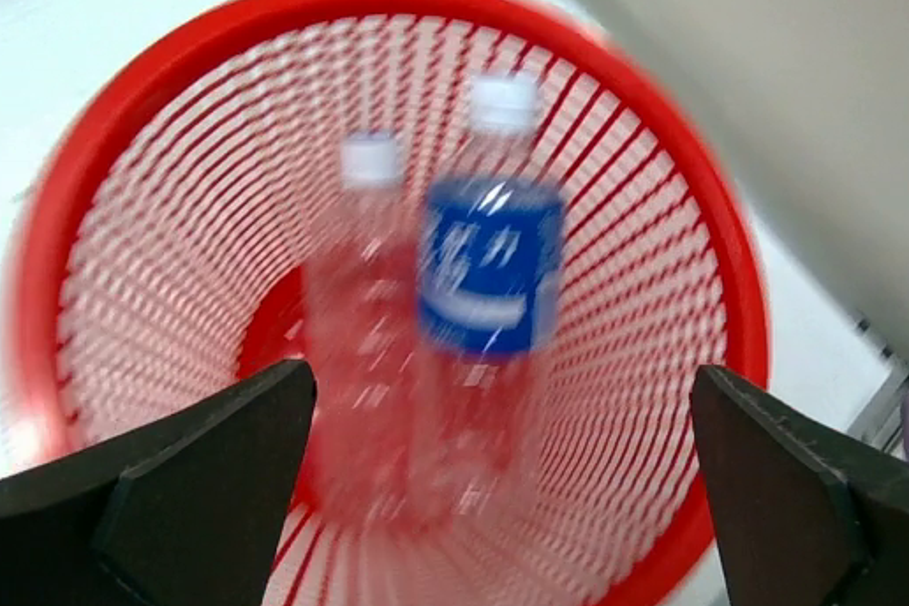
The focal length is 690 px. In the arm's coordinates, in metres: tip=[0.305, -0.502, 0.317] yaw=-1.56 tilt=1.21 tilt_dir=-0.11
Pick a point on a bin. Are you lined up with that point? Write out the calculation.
Bin: pixel (728, 286)
Spot straight below the gripper: (373, 467)
Gap right in the image: about 0.123 m
Gap up in the image: about 0.063 m
Image right, in the arm's axes = (cos(yaw), sin(yaw)) = (cos(-1.56), sin(-1.56)) = (0.011, -1.000)
Image up, in the arm's axes = (-sin(yaw), cos(yaw)) = (1.000, 0.011)
Move = gap right * image right + gap up * image up = 0.123 * (0.011, -1.000) + 0.063 * (1.000, 0.011) = (0.064, -0.122) m
New position = tip + move = (0.305, -0.502) + (0.064, -0.122) = (0.369, -0.624) m
Length of the move = sqrt(0.064^2 + (-0.122)^2) = 0.138 m
Lined up (within 0.02 m)? 0.138 >= 0.02, so no
